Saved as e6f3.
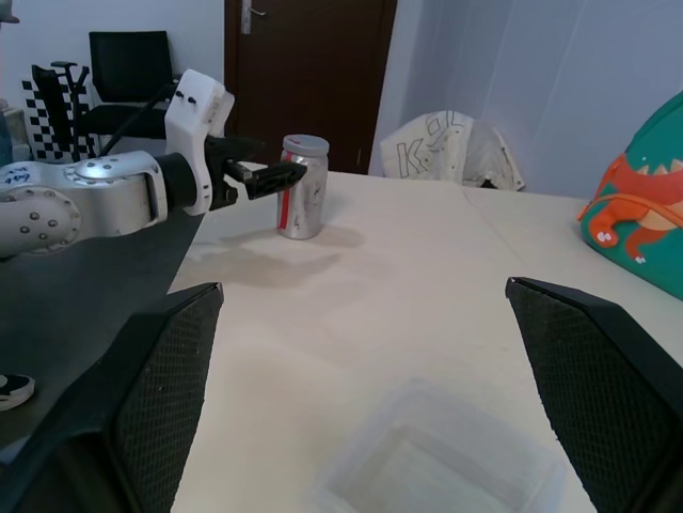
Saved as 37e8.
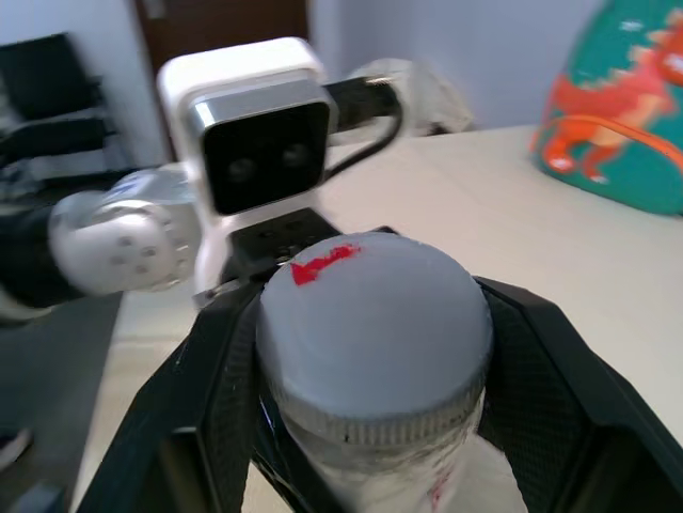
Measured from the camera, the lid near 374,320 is 8 cm away.
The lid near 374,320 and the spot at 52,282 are 23 cm apart.
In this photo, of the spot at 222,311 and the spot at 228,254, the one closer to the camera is the spot at 222,311.
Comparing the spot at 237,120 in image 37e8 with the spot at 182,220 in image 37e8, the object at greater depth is the spot at 182,220 in image 37e8.
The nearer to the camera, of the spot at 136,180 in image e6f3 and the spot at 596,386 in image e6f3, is the spot at 596,386 in image e6f3.
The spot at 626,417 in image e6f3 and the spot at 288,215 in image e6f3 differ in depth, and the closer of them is the spot at 626,417 in image e6f3.
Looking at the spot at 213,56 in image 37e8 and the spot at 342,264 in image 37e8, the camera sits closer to the spot at 342,264 in image 37e8.
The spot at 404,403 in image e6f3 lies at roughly 30 cm from the camera.
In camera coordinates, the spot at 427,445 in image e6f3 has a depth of 28 cm.
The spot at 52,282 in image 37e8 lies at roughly 23 cm from the camera.
